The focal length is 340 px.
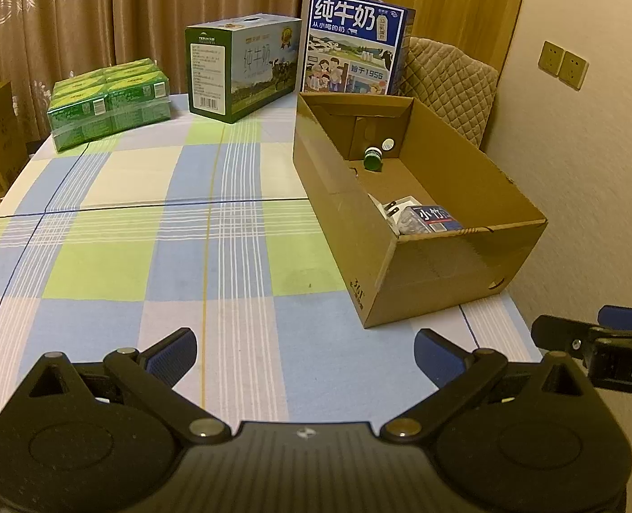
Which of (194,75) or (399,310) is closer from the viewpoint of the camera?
(399,310)

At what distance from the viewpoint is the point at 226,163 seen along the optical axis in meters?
0.535

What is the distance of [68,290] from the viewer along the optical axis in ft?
1.058

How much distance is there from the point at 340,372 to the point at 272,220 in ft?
0.758

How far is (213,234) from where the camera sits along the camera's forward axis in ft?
1.379

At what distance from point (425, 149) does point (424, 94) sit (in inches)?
15.20

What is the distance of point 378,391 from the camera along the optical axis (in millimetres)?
301

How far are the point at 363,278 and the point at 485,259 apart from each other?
132mm

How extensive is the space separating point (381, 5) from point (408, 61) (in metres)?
0.221

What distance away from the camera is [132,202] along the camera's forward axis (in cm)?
44.6

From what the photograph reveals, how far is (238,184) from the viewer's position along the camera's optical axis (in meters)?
0.502

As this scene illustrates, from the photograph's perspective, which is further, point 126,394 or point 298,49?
point 298,49

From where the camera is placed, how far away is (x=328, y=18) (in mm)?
609

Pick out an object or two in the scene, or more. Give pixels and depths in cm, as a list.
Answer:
- green-and-white milk carton case [243,78]: 59.4 cm
- checked tablecloth [144,243]: 39.5 cm
- blue milk case [353,47]: 63.4 cm
- open cardboard box [445,278]: 32.1 cm
- green shrink-wrapped pack [110,101]: 51.7 cm
- green-capped bottle [373,158]: 55.3 cm

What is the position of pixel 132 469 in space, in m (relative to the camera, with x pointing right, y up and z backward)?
(-0.032, -0.037, -0.043)

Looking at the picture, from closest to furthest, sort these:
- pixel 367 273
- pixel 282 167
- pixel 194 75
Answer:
pixel 367 273
pixel 282 167
pixel 194 75

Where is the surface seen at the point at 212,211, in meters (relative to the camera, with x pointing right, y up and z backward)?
(-0.144, 0.063, -0.451)

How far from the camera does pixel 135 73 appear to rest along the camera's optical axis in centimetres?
58.3
